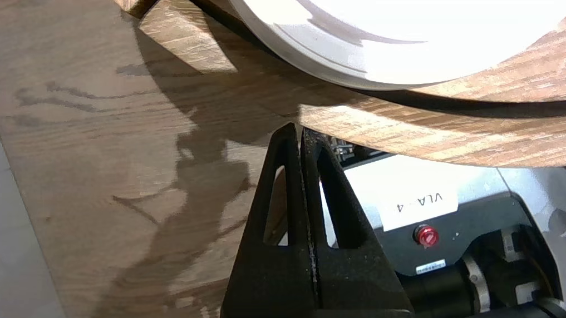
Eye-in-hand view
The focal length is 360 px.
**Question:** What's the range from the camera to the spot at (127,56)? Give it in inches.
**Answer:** 27.4 in.

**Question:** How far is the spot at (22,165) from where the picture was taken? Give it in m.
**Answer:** 0.726 m.

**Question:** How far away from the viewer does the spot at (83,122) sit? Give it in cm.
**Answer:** 71.5 cm.

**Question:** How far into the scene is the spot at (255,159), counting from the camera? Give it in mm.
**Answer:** 750 mm.

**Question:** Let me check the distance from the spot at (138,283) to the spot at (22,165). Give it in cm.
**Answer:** 34.9 cm.

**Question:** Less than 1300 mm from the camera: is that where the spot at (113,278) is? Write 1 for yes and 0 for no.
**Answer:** 1

